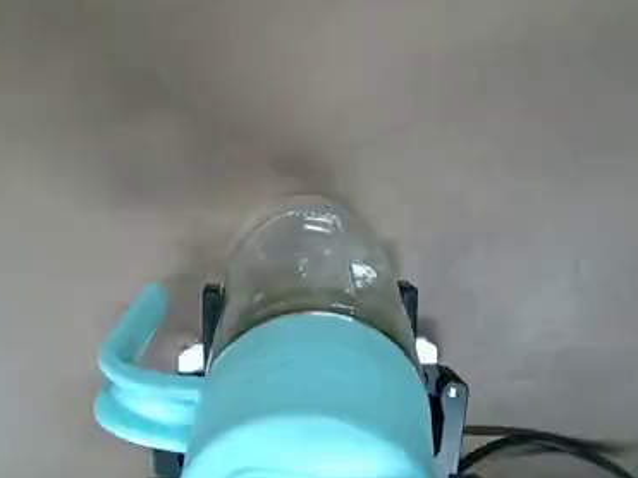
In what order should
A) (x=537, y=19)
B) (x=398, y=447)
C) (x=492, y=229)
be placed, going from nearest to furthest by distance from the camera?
1. (x=398, y=447)
2. (x=537, y=19)
3. (x=492, y=229)

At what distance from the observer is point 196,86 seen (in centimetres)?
31.7

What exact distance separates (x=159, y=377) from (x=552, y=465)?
0.269 meters

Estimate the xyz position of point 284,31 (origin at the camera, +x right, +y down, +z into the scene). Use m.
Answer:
(-0.015, -0.095, 0.310)

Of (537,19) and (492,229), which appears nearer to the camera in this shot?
(537,19)

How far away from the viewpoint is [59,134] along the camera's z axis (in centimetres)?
32.3

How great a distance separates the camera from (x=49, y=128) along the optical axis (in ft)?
1.056

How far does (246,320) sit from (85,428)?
0.218 metres

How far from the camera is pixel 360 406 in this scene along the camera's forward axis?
140mm

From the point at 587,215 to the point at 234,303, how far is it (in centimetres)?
19.9

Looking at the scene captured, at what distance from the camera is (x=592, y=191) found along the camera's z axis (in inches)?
12.84

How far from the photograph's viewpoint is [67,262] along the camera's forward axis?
33.8 cm

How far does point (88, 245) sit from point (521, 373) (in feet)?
0.768

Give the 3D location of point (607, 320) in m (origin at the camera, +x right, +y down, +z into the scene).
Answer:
(0.153, 0.043, 0.343)

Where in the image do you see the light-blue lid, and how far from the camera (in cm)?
(305, 434), 13.4 cm

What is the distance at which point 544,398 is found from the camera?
1.161 feet

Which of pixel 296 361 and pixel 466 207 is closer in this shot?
pixel 296 361

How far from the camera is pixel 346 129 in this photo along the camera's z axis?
0.321 metres
